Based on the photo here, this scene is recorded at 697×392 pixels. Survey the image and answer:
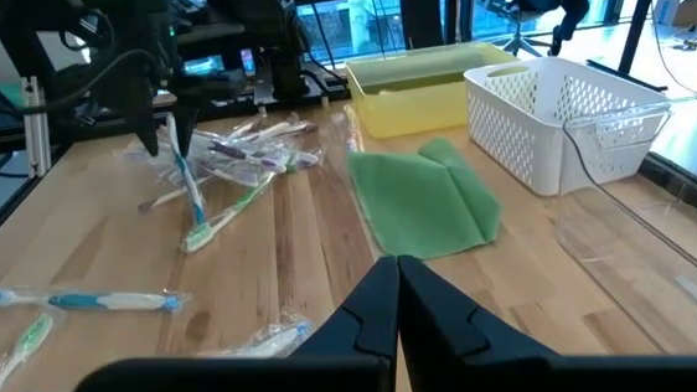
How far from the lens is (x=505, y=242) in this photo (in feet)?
1.195

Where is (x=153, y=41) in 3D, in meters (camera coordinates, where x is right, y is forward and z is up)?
(-0.182, 0.382, 0.144)

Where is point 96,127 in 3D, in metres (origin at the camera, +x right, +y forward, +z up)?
(-0.402, 0.656, 0.110)

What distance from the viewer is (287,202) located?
17.93 inches

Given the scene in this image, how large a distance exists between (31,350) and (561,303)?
411 millimetres

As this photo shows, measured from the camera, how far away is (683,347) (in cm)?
26.1

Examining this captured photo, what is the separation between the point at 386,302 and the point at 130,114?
40.1 centimetres

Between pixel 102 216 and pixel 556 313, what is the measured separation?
1.555 feet

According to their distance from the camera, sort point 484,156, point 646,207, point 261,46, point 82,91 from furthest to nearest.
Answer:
point 261,46
point 484,156
point 646,207
point 82,91

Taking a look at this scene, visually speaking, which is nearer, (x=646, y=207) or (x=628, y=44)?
(x=646, y=207)

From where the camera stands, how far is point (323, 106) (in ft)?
2.231

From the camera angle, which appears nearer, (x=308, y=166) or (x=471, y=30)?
(x=308, y=166)

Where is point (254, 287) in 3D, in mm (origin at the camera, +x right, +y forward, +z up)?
(-81, 352, -79)

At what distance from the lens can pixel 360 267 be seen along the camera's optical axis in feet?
1.178

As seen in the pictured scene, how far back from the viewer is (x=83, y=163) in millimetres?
591

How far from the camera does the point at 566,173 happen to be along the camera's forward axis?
15.53 inches

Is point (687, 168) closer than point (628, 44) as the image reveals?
Yes

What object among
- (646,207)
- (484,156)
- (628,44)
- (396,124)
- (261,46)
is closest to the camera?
(646,207)

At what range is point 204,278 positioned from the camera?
1.205ft

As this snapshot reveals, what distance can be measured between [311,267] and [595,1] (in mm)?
4111

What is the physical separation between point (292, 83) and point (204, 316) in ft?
1.483

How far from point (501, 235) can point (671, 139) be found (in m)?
0.201

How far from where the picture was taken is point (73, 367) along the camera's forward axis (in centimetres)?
30.0
